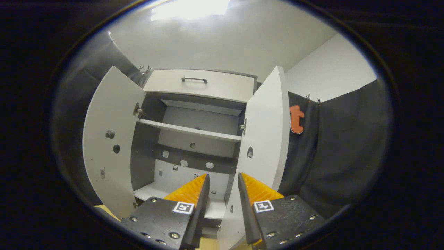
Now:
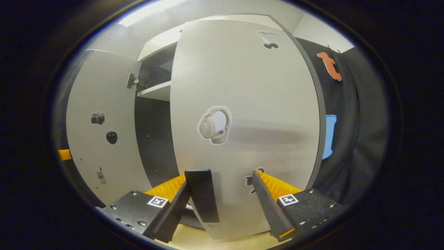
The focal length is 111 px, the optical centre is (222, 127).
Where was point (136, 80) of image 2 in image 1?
[139, 109]
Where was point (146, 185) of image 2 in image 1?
[129, 186]
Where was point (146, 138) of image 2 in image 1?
[136, 152]
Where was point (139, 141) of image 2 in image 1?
[132, 154]
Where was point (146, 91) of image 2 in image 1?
[145, 121]
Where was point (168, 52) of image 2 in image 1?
[167, 95]
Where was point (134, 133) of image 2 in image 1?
[130, 148]
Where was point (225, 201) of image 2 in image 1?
hidden
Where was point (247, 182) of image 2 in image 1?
hidden
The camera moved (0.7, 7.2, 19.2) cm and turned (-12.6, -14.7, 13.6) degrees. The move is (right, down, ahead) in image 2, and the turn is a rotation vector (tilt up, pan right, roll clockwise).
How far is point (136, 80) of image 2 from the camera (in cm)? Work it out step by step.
Same point in image 1: (139, 109)
Lens distortion: too large to triangulate
Estimated depth ~ 25.1 cm
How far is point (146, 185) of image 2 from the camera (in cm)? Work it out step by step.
Same point in image 1: (129, 186)
Lens distortion: too large to triangulate
Estimated depth ~ 27.0 cm
